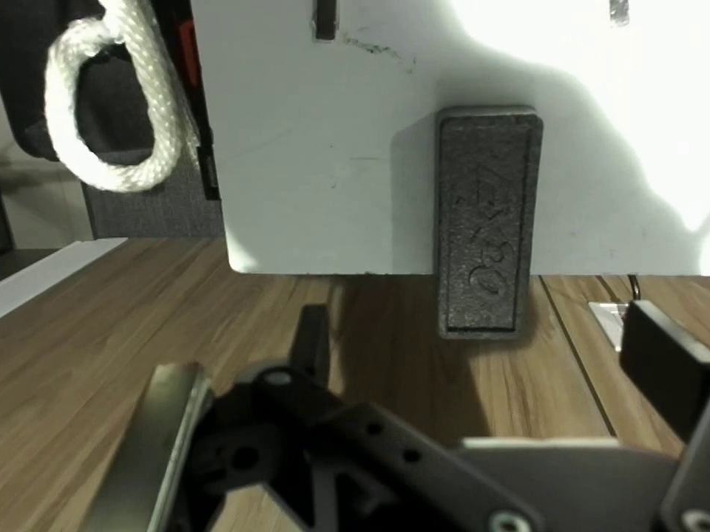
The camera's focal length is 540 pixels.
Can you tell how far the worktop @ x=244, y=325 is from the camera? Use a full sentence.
Relative to the camera, the worktop @ x=244, y=325 sits at a depth of 85.8 centimeters.

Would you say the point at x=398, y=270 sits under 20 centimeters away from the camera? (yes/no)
no

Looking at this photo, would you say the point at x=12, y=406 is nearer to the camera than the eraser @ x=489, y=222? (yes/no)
no

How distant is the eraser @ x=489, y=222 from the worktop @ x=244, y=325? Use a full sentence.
Taking depth into account, the worktop @ x=244, y=325 and the eraser @ x=489, y=222 are 63.9 centimeters apart.

